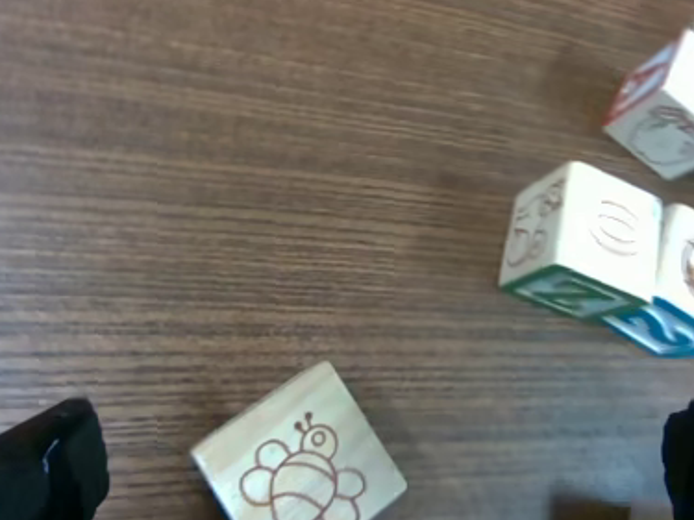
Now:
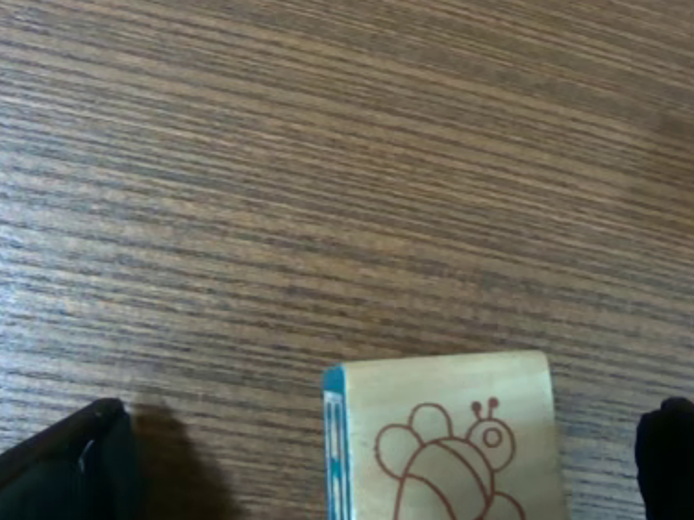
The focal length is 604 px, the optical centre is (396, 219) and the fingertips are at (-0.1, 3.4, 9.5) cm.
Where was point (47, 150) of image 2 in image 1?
out of view
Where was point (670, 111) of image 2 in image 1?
[446, 167]
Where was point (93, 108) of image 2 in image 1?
out of view
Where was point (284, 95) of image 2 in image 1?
[115, 204]
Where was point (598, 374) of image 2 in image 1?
[405, 391]
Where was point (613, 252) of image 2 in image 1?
[408, 291]
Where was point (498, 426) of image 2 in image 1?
[320, 429]
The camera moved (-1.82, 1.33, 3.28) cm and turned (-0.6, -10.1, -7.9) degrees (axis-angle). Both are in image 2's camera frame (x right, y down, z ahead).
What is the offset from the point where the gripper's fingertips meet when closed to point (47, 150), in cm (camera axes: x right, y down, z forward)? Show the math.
In image 1: out of view, so can't triangulate
Depth ≈ 11.6 cm
Right of the camera = (x - centre x) * depth / focal length = (47 - 396) * 11.6 / 604 = -6.7 cm
Down from the camera = (y - centre y) * depth / focal length = (150 - 219) * 11.6 / 604 = -1.3 cm
From the fingertips = (right, down, depth) - fingertips = (-6.7, -1.3, 11.6) - (-0.1, 3.4, 9.5) = (-6.6, -4.7, 2.1) cm
Between the fingers? no
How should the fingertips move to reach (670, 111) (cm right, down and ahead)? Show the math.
In image 1: (446, 167)
Lens distortion: small
With the camera's turn undone = (446, 167) rotated by (0.6, 10.1, 7.9) degrees = (563, 174)
Disparity in x = 563 - 670 = -107 px
Pixels from centre = 563 - 396 = 167 px
Depth = (focal length * move right - pixels from centre * move ahead) / disparity = (604 * (-1.82) - 167 * 3.28) / (-107) = (-1099.28 - 547.76) / (-107) = -1647.04 / (-107) = 15.4 cm
Right of the camera = (x - centre x) * depth / focal length = (670 - 396) * 15.4 / 604 = 7.0 cm
Down from the camera = (y - centre y) * depth / focal length = (111 - 219) * 15.4 / 604 = -2.8 cm
From the fingertips = (right, down, depth) - fingertips = (7.0, -2.8, 15.4) - (-0.1, 3.4, 9.5) = (7.1, -6.2, 5.9) cm
Between the fingers? no
